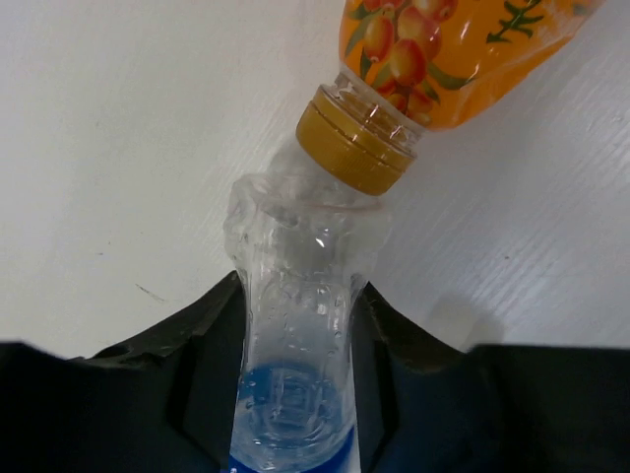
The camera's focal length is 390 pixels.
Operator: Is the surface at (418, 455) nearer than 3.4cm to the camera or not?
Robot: No.
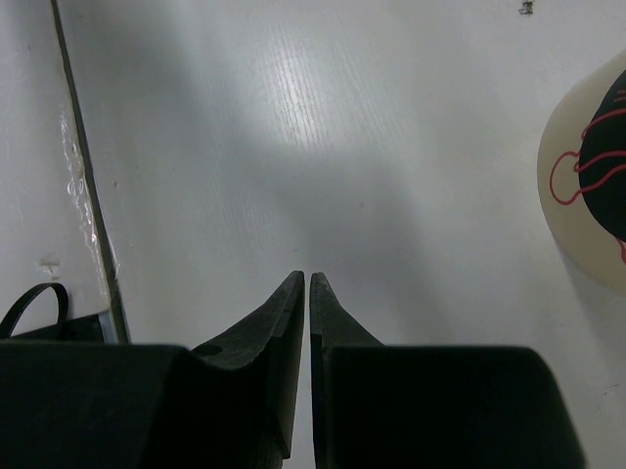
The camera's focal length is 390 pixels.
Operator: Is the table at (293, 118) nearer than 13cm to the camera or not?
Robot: No.
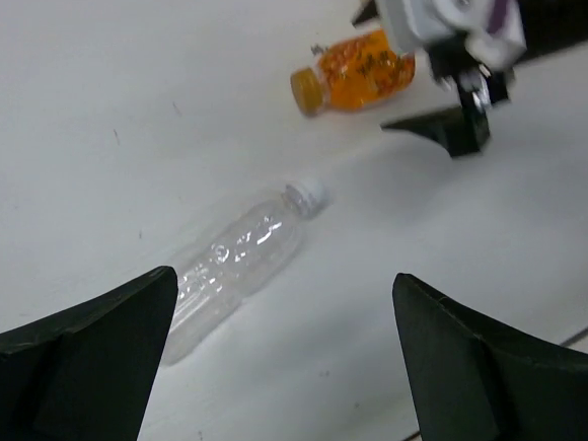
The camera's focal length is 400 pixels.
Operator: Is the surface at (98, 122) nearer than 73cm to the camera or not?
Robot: Yes.
